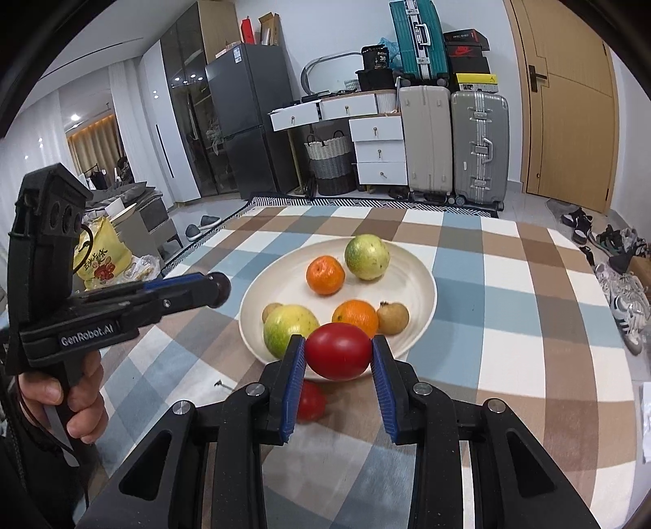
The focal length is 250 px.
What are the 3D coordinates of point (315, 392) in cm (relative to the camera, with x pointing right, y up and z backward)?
(-1.6, -7.9, -16.5)

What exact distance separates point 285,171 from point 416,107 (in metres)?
1.528

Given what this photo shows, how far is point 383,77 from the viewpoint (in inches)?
61.83

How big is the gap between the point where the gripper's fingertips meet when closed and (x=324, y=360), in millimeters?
18

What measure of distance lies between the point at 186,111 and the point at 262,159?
5.821ft

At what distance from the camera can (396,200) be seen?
1.980 m

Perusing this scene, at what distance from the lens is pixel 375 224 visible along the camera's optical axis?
0.401 m

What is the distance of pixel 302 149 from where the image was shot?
237.9cm

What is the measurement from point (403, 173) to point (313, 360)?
212.6 centimetres

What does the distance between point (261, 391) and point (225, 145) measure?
3.091m

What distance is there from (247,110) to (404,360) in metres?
2.755

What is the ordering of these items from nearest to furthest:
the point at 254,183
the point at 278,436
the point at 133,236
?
the point at 278,436 < the point at 133,236 < the point at 254,183

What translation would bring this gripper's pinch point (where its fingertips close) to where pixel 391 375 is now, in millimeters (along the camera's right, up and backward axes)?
(19, 1, 41)

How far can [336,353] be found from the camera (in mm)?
112

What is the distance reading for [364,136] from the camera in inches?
72.75

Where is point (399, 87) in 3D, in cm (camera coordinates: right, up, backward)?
(50.5, 158.4, -153.7)

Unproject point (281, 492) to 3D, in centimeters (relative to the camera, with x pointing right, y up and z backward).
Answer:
(-3.9, -14.6, -12.4)

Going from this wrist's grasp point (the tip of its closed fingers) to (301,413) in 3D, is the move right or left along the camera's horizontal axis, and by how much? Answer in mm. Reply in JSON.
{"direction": "left", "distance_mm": 27}

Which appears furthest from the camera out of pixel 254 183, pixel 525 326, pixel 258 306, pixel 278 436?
pixel 254 183

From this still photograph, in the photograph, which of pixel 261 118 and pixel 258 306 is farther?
pixel 261 118

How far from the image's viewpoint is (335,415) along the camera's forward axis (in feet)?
0.559

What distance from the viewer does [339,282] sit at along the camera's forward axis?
26.7cm

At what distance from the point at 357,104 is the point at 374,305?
213.3cm

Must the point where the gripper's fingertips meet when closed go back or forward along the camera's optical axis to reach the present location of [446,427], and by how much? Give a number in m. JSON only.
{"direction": "back", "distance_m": 0.071}

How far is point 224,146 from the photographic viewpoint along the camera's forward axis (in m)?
2.398

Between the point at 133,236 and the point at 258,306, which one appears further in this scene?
the point at 133,236

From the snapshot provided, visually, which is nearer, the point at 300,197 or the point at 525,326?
the point at 525,326
